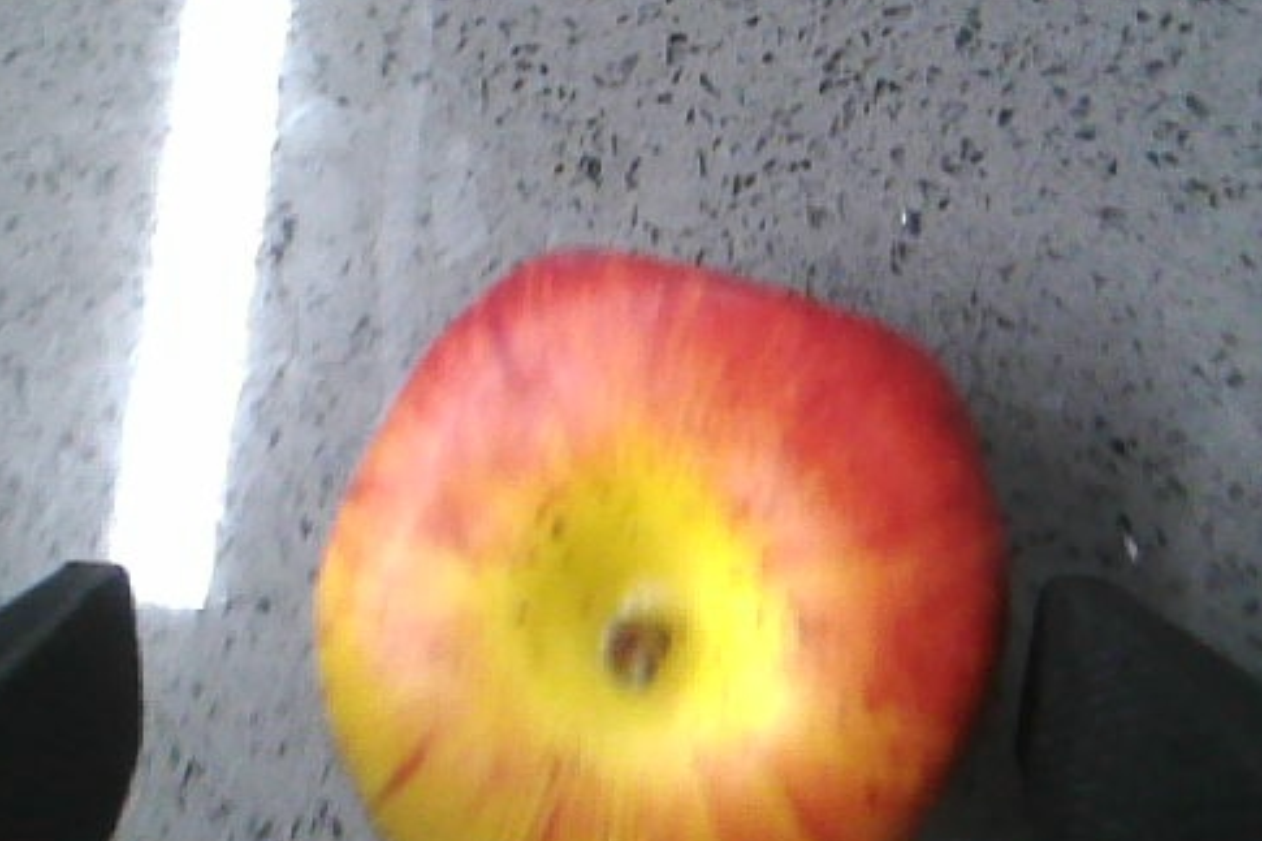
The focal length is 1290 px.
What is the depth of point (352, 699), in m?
0.123
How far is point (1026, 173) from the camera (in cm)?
18.4
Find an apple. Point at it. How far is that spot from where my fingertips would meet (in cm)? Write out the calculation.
Where the fingertips would meet: at (589, 659), depth ≈ 12.0 cm
Apple: at (662, 576), depth ≈ 11.5 cm
Forward = object depth - fingertip depth = 11.5 - 12.0 = -0.5 cm
Right of the fingertips ≈ 0.6 cm
Down from the fingertips ≈ -0.9 cm
Distance = sqrt(forward^2 + right^2 + down^2) = sqrt((-0.5)^2 + 0.6^2 + (-0.9)^2) = 1.2 cm
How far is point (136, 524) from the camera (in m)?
0.204
